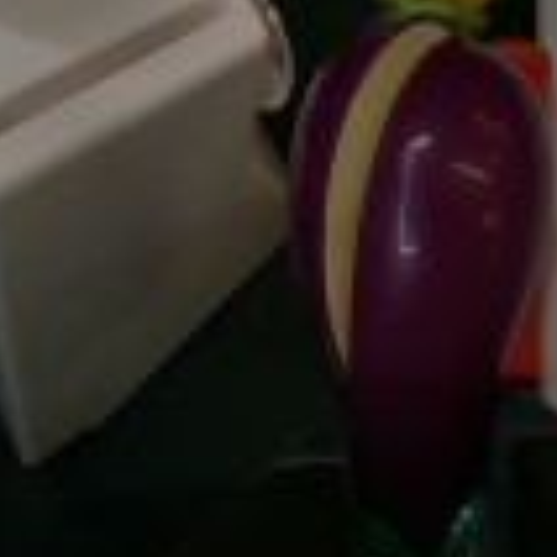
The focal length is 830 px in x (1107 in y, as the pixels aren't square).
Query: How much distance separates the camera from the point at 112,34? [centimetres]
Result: Looks like 17.2 cm.
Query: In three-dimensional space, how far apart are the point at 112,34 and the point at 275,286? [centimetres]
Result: 12.1 cm
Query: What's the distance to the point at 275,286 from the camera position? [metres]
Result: 0.282 m or so.
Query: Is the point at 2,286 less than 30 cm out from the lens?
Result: yes
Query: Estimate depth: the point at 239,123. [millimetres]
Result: It's roughly 204 mm from the lens.
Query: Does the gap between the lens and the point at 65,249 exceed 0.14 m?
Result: yes
